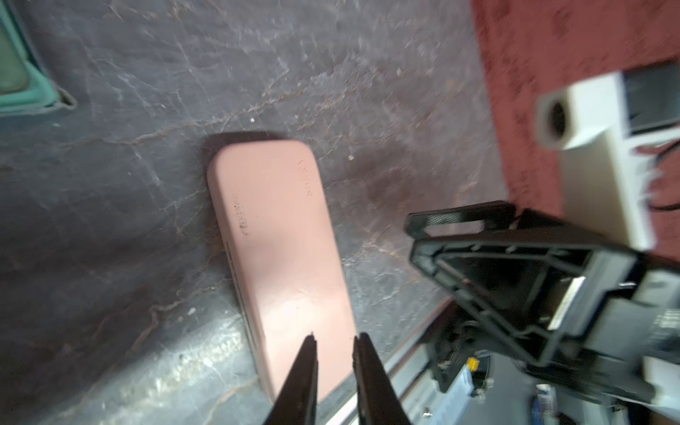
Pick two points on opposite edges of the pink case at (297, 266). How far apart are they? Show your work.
True size ≈ 7.1 cm
Edges: (235, 282), (338, 256)
Size in pixels = √((338 − 235)² + (282 − 256)²) = 106 px
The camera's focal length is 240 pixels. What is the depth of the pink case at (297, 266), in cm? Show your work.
Depth = focal length × true size ÷ size in pixels = 240 × 7.1 ÷ 106 = 16.1 cm
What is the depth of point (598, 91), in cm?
11.8
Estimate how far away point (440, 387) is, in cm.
27.2
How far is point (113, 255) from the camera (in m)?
0.126
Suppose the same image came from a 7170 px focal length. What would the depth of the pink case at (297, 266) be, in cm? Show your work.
Depth = focal length × true size ÷ size in pixels = 7170 × 7.1 ÷ 106 = 480.3 cm
